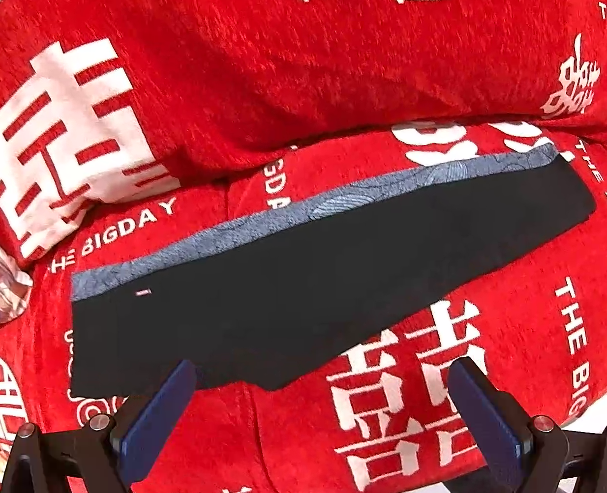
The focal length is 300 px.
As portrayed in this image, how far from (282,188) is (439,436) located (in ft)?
1.284

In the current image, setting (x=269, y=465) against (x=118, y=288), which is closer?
(x=269, y=465)

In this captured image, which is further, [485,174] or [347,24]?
[485,174]

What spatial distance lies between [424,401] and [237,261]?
0.930ft

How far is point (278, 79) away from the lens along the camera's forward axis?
0.326 m

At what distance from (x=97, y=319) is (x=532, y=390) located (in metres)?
0.602

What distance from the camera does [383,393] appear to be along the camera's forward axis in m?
0.303

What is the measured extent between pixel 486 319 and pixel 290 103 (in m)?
0.365

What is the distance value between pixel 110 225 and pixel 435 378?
0.529 m

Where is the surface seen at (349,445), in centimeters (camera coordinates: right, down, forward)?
(5.1, 22.8, 29.2)

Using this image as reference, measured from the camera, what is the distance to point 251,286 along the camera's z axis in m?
0.362

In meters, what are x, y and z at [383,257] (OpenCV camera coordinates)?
(0.095, 0.013, 0.353)

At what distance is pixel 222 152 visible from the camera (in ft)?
1.325

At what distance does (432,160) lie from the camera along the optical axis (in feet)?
1.357

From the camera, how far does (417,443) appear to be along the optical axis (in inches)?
11.07

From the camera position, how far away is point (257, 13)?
0.259 m

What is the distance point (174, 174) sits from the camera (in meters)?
0.411

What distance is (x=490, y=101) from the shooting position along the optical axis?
0.376 m

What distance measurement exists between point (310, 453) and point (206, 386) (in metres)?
0.150

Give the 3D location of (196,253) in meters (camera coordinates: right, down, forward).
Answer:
(-0.139, 0.008, 0.377)
